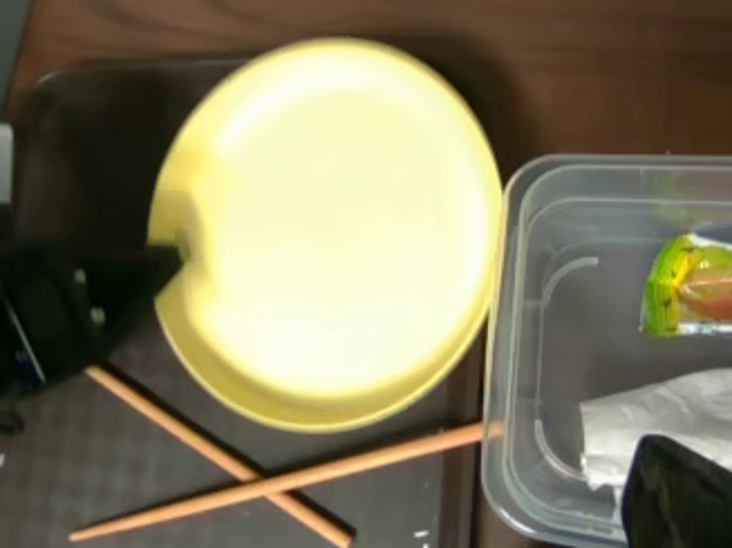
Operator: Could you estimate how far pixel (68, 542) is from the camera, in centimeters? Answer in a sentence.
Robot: Pixel (68, 542) sits 38.5 centimeters from the camera.
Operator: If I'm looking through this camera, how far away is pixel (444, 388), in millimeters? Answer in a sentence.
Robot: The z-distance from the camera to pixel (444, 388) is 361 millimeters.
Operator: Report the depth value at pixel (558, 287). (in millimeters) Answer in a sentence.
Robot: The z-distance from the camera to pixel (558, 287) is 355 millimeters.
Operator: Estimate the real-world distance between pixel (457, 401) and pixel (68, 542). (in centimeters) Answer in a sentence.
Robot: The distance of pixel (457, 401) from pixel (68, 542) is about 22.4 centimeters.
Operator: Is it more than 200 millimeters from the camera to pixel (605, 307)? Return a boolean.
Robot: True
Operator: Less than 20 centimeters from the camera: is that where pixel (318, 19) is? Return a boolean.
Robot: False
